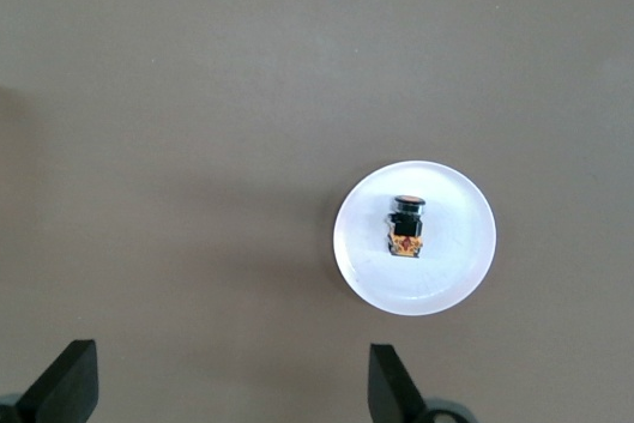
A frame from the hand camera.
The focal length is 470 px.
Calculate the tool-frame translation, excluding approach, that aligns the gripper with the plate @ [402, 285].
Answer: 0.179 m right, then 0.108 m down.
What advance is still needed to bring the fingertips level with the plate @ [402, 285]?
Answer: Around 0.391 m.
